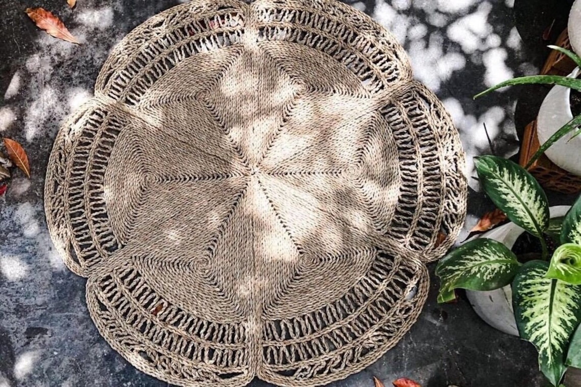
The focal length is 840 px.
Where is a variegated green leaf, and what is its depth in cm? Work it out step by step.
Pixel: (476, 268)
Opposite edges: (440, 279), (515, 255)
Span in the image = √((515 - 440)² + (279 - 255)²) = 79 px
Actual span ≈ 14.9 cm
Distance from the camera = focal length · actual span / span in the image = 840 · 14.9 / 79 = 158.4 cm
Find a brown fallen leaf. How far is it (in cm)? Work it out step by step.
Pixel: (50, 24)
Opposite edges: (27, 8), (80, 44)
Span in the image = √((80 - 27)² + (44 - 8)²) = 64 px
Actual span ≈ 15.9 cm
Distance from the camera = focal length · actual span / span in the image = 840 · 15.9 / 64 = 208.7 cm
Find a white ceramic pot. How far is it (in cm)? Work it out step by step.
Pixel: (502, 296)
Opposite edges: (488, 324), (552, 207)
Span in the image = √((552 - 488)² + (324 - 207)²) = 133 px
Actual span ≈ 28.5 cm
Distance from the camera = focal length · actual span / span in the image = 840 · 28.5 / 133 = 180.0 cm
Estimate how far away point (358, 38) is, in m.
2.05
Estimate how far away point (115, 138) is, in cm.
201.3
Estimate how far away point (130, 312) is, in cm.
195.3
